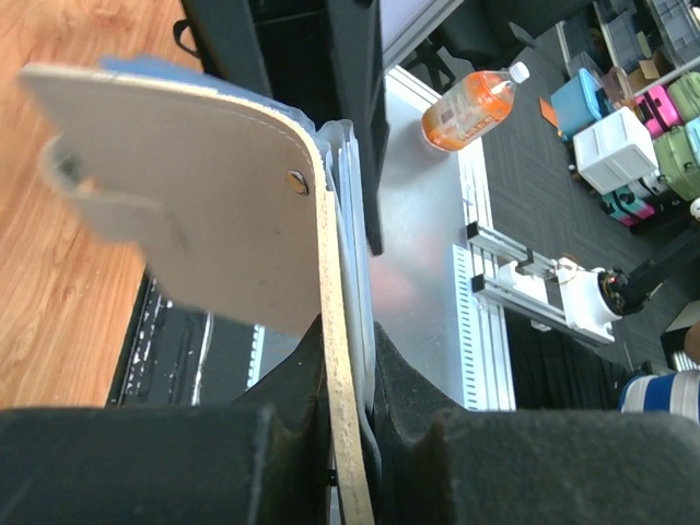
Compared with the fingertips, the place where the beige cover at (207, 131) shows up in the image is higher.
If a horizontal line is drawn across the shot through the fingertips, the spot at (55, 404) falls below it.
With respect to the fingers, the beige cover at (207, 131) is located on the left.
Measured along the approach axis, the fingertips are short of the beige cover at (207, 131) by 12 millimetres.
